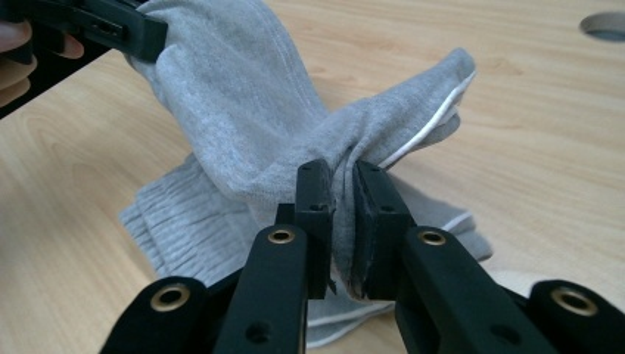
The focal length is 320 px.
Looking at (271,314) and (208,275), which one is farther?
(208,275)

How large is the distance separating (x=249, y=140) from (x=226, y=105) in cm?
3.5

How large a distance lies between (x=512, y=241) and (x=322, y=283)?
0.509ft

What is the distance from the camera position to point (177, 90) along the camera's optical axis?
0.165 m

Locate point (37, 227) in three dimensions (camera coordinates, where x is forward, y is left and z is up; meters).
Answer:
(0.275, 0.238, -0.044)

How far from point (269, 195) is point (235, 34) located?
0.368 ft

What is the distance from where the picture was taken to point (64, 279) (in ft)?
0.774

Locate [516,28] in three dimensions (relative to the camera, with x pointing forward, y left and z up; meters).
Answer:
(0.304, -0.196, 0.141)

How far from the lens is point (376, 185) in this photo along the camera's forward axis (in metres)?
0.088

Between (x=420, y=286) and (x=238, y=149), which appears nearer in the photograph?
(x=420, y=286)

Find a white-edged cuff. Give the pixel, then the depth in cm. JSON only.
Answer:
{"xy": [434, 95], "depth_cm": 11.1}

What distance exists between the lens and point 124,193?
0.913ft

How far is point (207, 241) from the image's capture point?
8.66 inches

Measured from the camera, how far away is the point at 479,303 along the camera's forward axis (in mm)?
53

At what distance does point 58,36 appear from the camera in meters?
0.178

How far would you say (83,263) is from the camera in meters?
0.242

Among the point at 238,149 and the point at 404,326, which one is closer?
the point at 404,326

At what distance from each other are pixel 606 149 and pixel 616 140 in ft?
0.036
